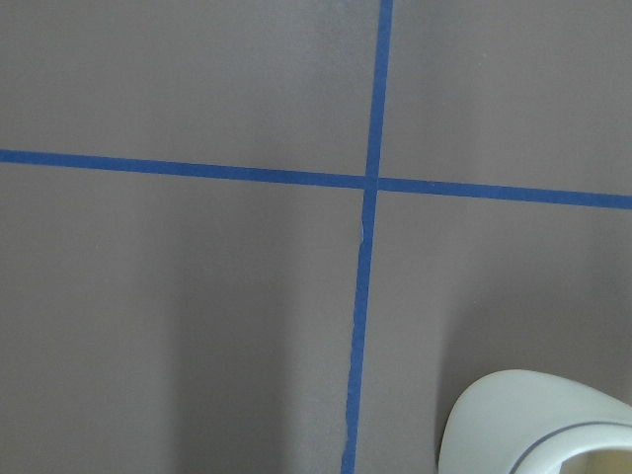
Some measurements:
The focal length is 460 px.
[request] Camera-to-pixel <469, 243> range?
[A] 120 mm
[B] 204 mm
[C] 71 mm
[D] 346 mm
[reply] D
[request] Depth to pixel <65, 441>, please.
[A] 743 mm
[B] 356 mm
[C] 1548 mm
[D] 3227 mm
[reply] B
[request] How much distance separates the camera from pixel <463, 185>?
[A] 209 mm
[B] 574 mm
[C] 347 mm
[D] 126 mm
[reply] C
